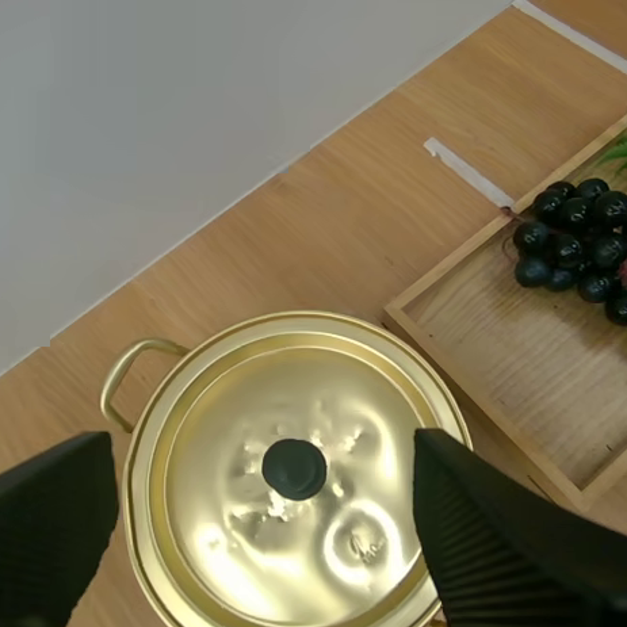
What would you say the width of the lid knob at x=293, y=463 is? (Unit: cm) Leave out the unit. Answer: 3.0
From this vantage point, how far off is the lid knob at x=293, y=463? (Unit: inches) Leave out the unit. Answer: 9.1
